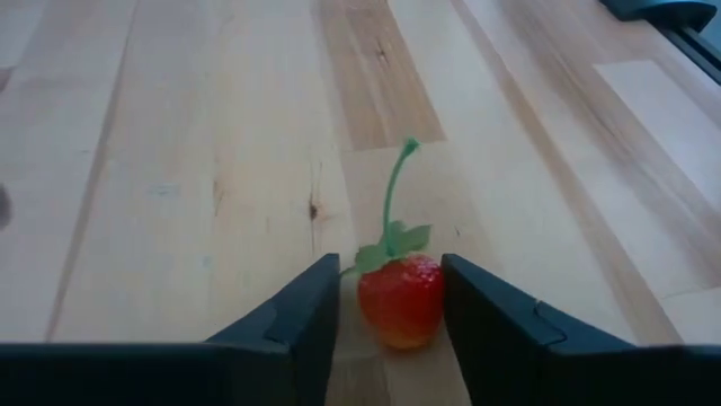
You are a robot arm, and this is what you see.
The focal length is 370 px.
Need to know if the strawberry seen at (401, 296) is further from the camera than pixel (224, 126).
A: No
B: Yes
A
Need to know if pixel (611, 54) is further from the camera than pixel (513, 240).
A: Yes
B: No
A
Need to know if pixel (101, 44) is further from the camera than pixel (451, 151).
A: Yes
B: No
A
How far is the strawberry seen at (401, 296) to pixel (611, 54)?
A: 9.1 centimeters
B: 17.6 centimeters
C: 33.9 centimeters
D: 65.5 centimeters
B
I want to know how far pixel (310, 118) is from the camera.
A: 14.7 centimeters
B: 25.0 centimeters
A
